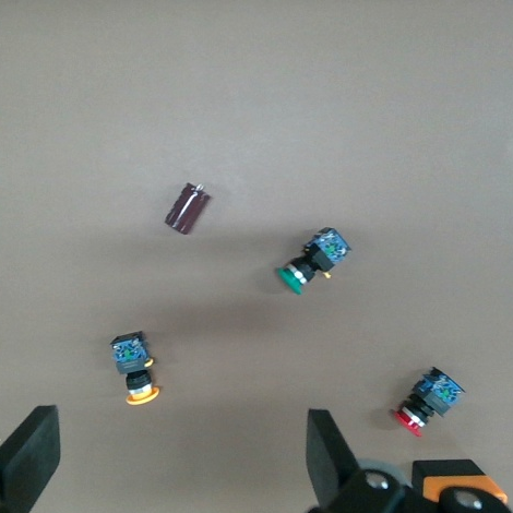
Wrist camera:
To line up with the red-capped button seen at (429, 400), the gripper must shift right.
To line up with the orange-capped button seen at (135, 370), the gripper must shift left.
To line up with the green-capped button seen at (310, 262), the gripper must shift right.
The green-capped button seen at (310, 262) lies ahead of the gripper tips, along the gripper axis, by 30.6 cm.
The gripper-frame vertical offset from the gripper line to the green-capped button seen at (310, 262) comes out to 2.6 cm up.
In the gripper's forward direction, the gap from the tips to the red-capped button seen at (429, 400) measures 30.6 cm.
